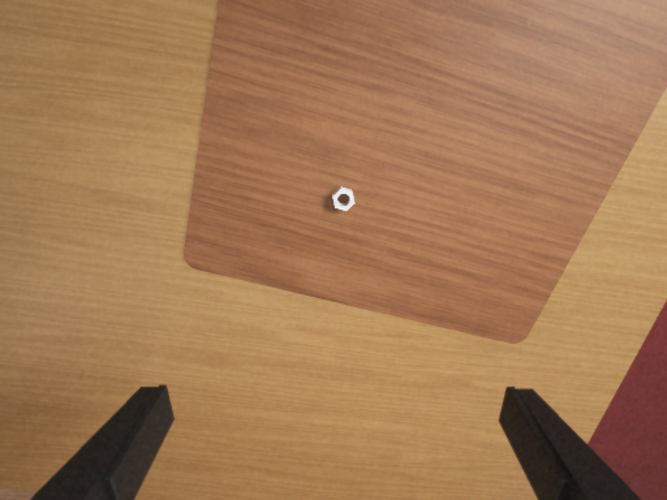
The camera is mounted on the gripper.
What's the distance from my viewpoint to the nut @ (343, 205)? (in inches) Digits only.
11.6
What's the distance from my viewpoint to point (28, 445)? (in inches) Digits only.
15.4
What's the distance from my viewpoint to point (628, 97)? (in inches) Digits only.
10.7
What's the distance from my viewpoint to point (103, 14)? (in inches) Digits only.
9.8
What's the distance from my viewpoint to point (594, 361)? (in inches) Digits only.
14.3
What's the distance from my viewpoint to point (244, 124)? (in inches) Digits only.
10.8
